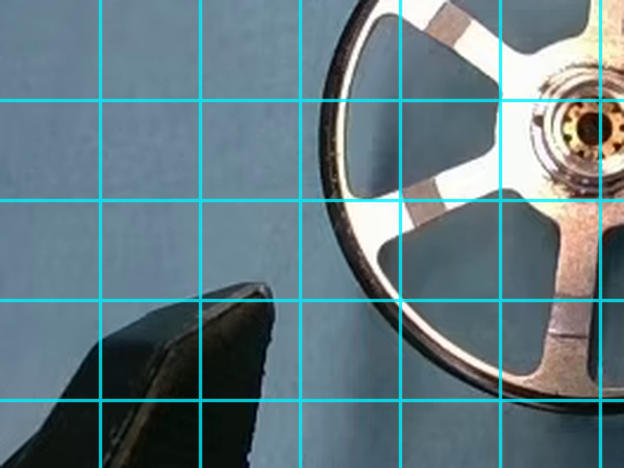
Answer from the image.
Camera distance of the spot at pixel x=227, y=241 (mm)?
The depth is 203 mm.
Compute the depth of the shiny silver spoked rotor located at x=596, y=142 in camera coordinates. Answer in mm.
Roughly 138 mm.
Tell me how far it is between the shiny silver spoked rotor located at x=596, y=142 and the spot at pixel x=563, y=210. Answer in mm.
Roughly 12 mm.
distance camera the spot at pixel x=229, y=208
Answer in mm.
Its depth is about 204 mm.
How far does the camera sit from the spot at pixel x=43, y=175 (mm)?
The camera is 230 mm from the spot at pixel x=43, y=175.
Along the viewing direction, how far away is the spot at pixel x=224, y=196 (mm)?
205 mm or so.
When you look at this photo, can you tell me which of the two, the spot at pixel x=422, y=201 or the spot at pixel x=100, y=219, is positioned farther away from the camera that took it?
That would be the spot at pixel x=100, y=219.
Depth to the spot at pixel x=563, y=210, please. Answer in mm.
I'd estimate 138 mm.
